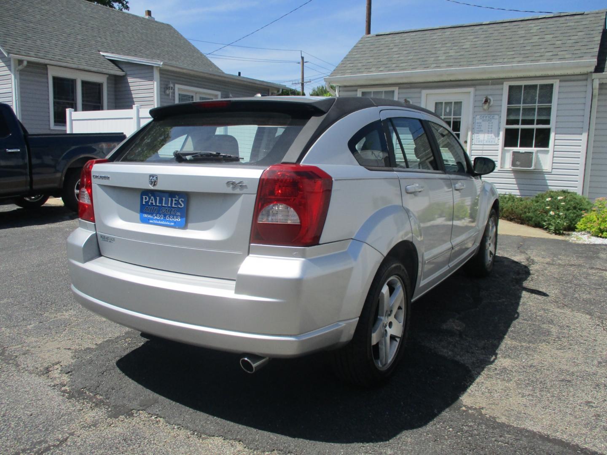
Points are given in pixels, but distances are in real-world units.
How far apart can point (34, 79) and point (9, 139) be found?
8019 mm

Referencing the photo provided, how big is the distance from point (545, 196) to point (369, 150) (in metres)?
8.06

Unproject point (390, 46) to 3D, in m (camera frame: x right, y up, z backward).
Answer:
(2.29, 4.73, -13.31)

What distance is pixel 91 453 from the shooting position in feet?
7.87

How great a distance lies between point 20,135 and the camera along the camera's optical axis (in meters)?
8.27

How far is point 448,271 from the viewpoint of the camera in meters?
4.26

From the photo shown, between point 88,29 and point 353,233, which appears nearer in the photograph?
point 353,233

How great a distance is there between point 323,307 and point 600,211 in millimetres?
8119

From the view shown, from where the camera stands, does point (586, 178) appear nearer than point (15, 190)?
No

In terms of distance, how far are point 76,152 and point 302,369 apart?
23.9ft

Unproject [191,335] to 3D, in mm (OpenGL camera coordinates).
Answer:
(-553, -534, -2510)

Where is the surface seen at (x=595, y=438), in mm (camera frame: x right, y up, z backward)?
(1488, -1076, -2586)

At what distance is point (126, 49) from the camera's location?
1794 cm

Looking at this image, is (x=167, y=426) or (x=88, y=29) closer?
(x=167, y=426)

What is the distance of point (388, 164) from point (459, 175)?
4.91 feet

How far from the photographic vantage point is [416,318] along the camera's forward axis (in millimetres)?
4309

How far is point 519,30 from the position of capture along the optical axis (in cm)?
1197

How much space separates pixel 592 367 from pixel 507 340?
60 centimetres

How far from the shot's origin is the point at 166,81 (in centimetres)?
1638

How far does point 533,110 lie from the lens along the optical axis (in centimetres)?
1094

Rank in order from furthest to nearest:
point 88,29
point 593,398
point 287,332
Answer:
1. point 88,29
2. point 593,398
3. point 287,332

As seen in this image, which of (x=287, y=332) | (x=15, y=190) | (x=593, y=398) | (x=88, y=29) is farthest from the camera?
(x=88, y=29)

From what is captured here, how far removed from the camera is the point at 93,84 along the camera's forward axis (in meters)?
16.6
